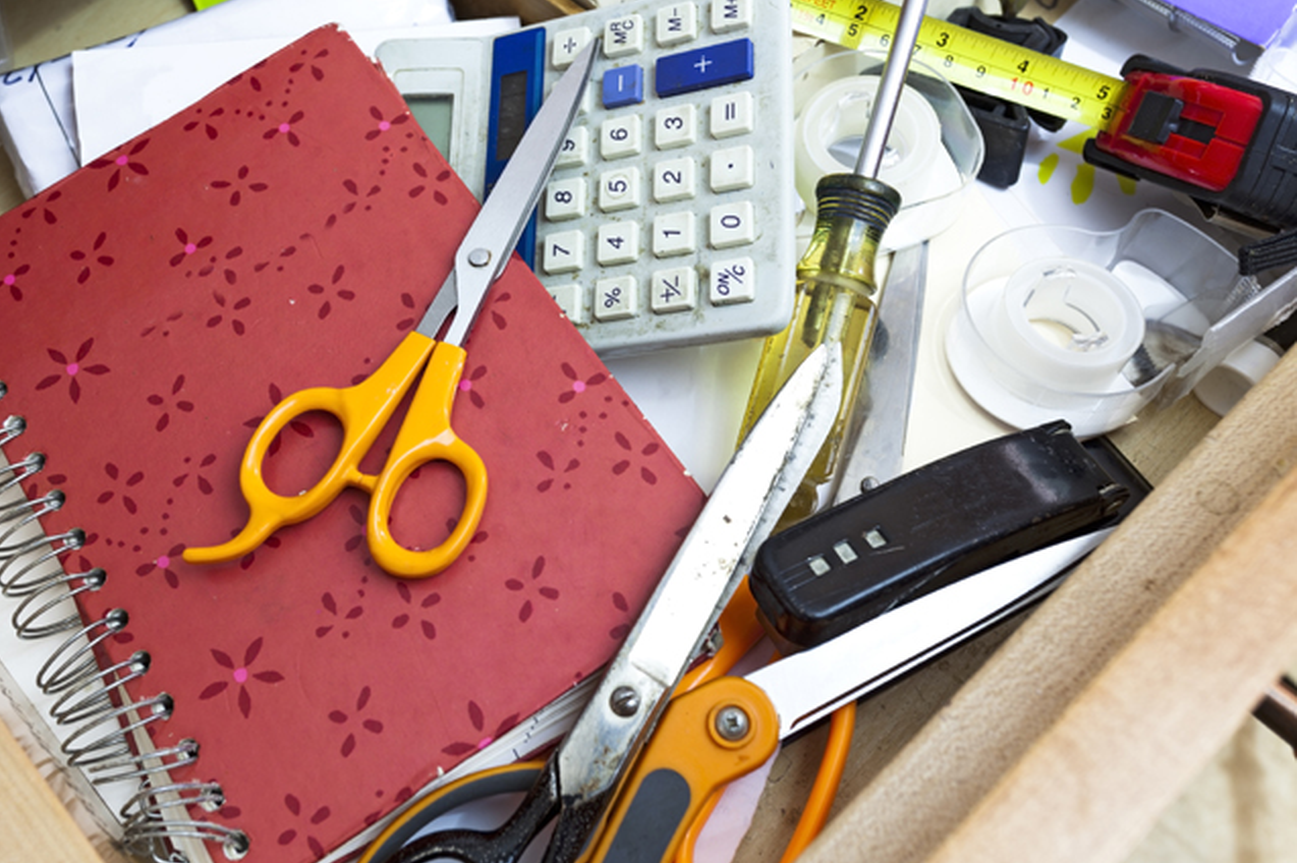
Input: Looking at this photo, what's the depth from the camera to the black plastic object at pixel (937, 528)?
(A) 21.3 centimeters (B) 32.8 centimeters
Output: B
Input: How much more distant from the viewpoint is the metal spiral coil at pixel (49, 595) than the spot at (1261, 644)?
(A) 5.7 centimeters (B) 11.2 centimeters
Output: B
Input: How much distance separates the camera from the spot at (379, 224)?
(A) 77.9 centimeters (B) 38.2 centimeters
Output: B
